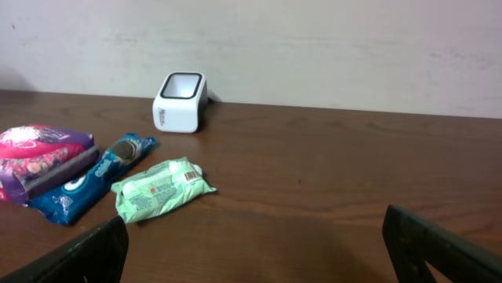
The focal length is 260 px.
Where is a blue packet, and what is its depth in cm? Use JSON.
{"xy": [65, 203], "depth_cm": 30.3}
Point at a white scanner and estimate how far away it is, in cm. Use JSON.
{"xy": [180, 101], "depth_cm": 47.1}
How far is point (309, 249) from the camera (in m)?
0.28
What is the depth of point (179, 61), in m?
0.59
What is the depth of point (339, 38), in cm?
51.3
